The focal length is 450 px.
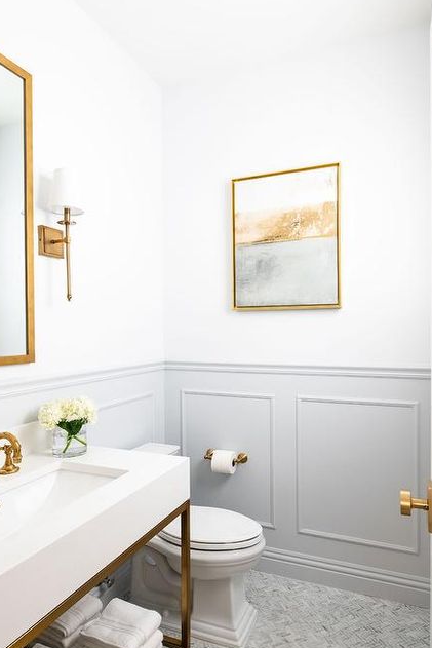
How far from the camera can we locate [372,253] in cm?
211

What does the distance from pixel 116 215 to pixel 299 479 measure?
1569 millimetres

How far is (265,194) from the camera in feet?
7.57

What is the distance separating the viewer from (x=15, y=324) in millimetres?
1576

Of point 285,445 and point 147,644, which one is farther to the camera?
point 285,445

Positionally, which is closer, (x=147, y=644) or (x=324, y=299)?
(x=147, y=644)

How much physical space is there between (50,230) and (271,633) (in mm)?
1835

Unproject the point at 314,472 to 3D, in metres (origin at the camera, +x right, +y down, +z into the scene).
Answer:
(0.49, 0.74, 2.22)

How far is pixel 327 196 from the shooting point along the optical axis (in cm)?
218

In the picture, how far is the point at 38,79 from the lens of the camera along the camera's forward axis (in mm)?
1710

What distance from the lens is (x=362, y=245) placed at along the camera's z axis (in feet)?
7.00

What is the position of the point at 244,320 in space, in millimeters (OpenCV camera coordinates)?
(150, -15, 2369)

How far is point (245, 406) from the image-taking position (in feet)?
7.74

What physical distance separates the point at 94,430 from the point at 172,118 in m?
1.73

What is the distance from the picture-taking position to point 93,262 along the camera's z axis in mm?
1999

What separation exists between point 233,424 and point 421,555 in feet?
3.41

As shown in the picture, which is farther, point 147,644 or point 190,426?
point 190,426

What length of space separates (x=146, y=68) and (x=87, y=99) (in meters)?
0.56

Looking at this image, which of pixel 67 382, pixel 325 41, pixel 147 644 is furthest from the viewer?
pixel 325 41

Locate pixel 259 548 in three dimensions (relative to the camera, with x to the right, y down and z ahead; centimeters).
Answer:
(17, 90, 179)

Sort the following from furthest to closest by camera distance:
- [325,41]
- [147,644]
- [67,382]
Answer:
[325,41] → [67,382] → [147,644]

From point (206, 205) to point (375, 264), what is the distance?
0.94 m

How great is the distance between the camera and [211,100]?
8.06 feet
